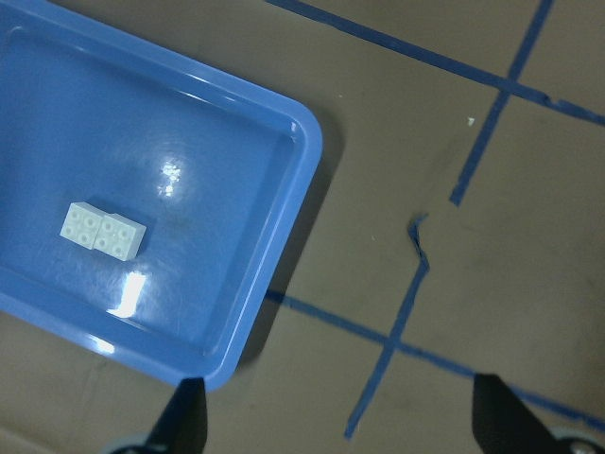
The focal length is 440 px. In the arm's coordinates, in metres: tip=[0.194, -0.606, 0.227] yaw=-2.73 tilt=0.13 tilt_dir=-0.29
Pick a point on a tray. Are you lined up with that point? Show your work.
Tray: pixel (116, 123)
Spot straight below the gripper: (344, 284)
Offset right in the image ~ -0.201 m
Offset up in the image ~ 0.149 m
Image right, in the arm's axes = (cos(yaw), sin(yaw)) = (cos(-2.73), sin(-2.73)) = (-0.916, -0.400)
Image up, in the arm's axes = (-sin(yaw), cos(yaw)) = (0.400, -0.916)
Move = offset right * image right + offset up * image up = -0.201 * (-0.916, -0.400) + 0.149 * (0.400, -0.916) = (0.244, -0.056) m
New position = tip + move = (0.194, -0.606) + (0.244, -0.056) = (0.438, -0.662) m
Distance to move = sqrt(0.244**2 + (-0.056)**2) = 0.250 m
Lined up (within 0.02 m)? 0.250 >= 0.02, so no
